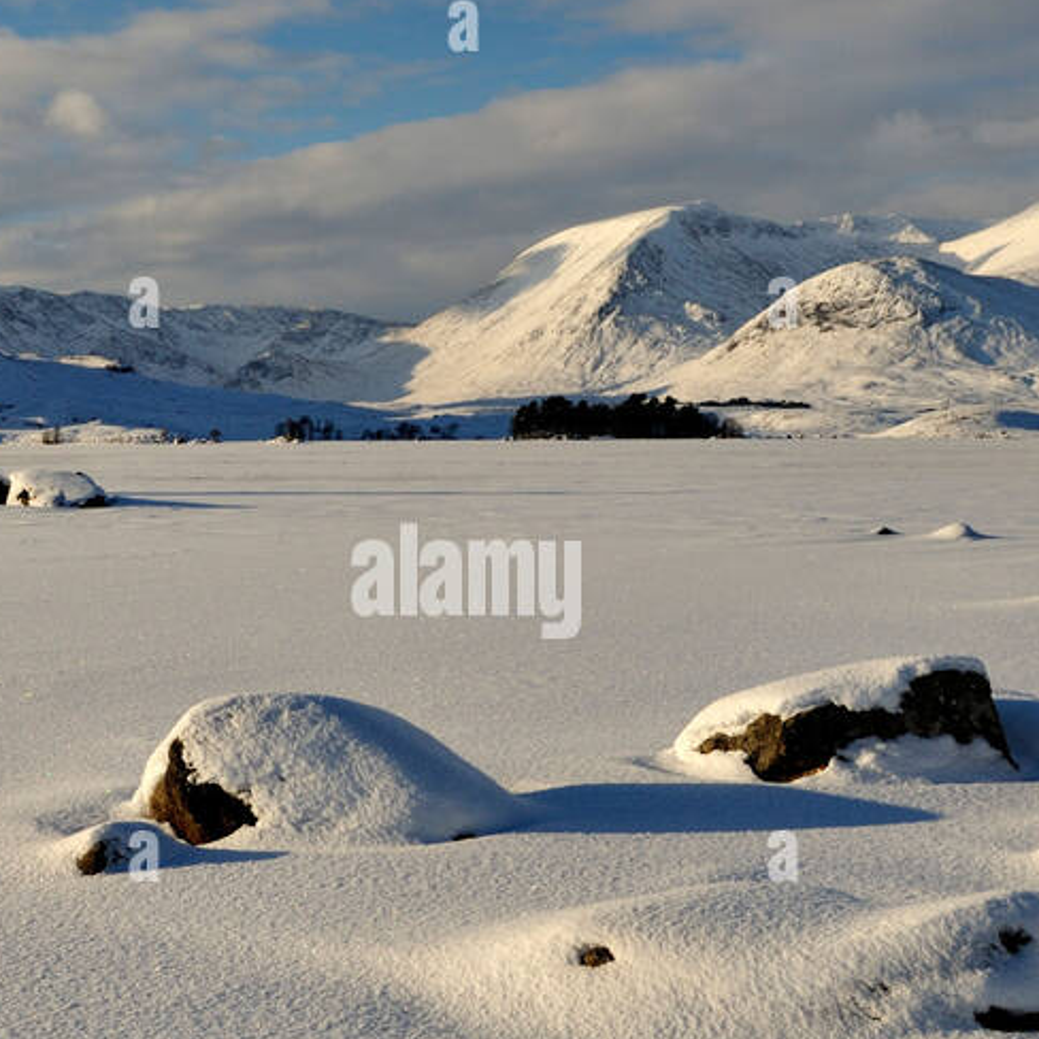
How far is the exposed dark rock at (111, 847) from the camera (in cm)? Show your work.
Opposite edges: (73, 857), (160, 849)
Real span ≈ 26.6 cm
Span in pixels = √((160 − 73)² + (857 − 849)²) = 87 px
Focal length ≈ 1610 px
Depth = focal length × real span ÷ span in pixels = 1610 × 26.6 ÷ 87 = 492.3 cm
